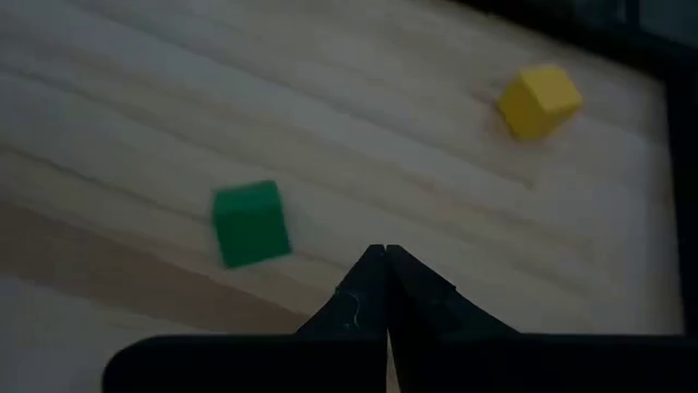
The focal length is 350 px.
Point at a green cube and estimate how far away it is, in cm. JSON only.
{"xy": [252, 223], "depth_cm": 16.3}
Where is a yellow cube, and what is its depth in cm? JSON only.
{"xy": [540, 100], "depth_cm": 19.5}
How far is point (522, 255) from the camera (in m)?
0.19
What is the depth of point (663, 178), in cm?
22.3
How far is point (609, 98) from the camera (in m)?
0.24
